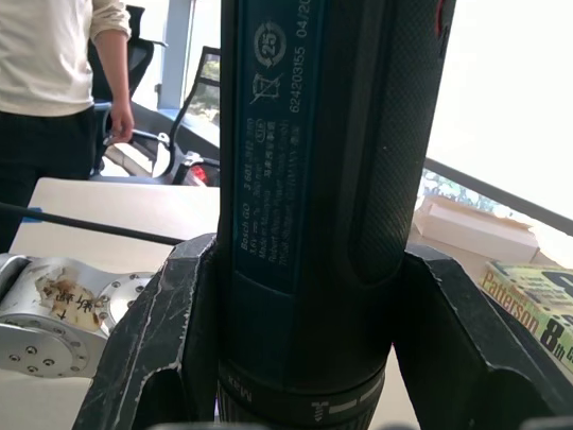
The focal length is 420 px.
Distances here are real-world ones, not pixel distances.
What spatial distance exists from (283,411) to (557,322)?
483mm

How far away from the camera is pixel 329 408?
0.259ft

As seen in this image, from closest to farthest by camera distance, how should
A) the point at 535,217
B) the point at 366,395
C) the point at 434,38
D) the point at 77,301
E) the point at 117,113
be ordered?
1. the point at 434,38
2. the point at 366,395
3. the point at 77,301
4. the point at 535,217
5. the point at 117,113

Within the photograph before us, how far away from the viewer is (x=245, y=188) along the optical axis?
65mm

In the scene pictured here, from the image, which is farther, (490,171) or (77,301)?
(490,171)

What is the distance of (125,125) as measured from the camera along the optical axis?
1.10 m

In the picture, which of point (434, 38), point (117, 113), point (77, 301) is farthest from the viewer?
point (117, 113)

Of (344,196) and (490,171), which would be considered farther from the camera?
(490,171)

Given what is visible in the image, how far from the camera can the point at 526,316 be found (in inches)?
19.41

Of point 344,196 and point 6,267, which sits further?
point 6,267

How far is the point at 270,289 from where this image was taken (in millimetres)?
70

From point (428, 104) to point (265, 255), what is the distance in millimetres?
34

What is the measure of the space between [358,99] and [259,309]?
3.9 centimetres

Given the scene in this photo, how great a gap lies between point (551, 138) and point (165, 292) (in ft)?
3.36

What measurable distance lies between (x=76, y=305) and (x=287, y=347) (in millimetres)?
191

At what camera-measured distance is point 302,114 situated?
5.8 cm

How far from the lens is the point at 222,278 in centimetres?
7.7

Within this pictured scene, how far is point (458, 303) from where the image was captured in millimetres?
66

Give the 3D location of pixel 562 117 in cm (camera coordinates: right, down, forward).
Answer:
(57.7, -20.4, 87.5)

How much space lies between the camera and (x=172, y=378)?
0.06 meters

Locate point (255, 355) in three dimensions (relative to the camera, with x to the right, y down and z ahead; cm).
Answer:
(-0.6, 2.5, 7.6)

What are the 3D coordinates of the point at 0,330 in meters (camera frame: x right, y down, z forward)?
(-0.145, 0.059, 0.206)

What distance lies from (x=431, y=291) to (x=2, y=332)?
0.22m
